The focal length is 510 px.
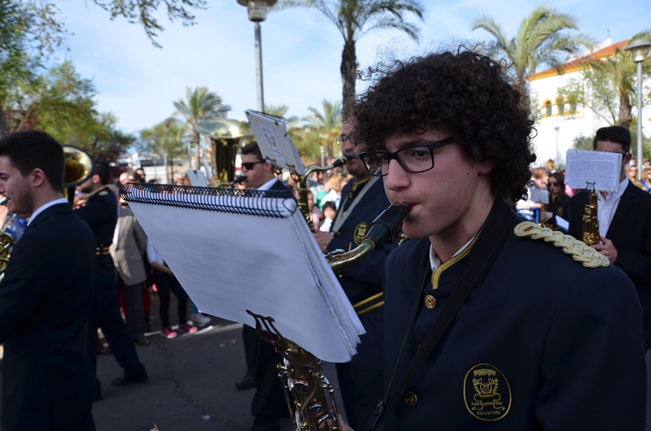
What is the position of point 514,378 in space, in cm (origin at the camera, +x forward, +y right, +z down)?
(139, 51, 44)

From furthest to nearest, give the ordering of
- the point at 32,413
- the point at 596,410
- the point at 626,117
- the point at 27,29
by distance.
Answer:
the point at 626,117 → the point at 27,29 → the point at 32,413 → the point at 596,410

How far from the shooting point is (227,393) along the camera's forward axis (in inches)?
210

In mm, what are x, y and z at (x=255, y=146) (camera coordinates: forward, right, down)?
(5086, -698, -682)

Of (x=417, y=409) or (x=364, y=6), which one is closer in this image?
(x=417, y=409)

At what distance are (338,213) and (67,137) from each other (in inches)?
965

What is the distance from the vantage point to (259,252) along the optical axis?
1074 millimetres

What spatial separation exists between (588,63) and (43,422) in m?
24.5

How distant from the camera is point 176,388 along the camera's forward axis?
218 inches

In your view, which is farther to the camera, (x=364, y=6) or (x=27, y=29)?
(x=364, y=6)

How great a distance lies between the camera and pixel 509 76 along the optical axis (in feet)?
5.51

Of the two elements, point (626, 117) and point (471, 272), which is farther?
point (626, 117)

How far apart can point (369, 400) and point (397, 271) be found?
1.53 metres

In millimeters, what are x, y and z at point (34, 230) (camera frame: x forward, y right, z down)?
(2838, -1610, 83)

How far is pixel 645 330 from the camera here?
3.77m

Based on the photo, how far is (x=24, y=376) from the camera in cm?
273

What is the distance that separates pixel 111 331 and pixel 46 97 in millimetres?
18423

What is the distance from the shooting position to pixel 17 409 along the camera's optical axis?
2.71m

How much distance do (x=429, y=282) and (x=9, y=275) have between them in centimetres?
222

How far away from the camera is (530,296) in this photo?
1402 mm

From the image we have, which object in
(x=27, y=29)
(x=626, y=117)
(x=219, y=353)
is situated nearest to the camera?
(x=219, y=353)

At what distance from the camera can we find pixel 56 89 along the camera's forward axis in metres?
21.4

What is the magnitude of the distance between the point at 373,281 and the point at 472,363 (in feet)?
5.95
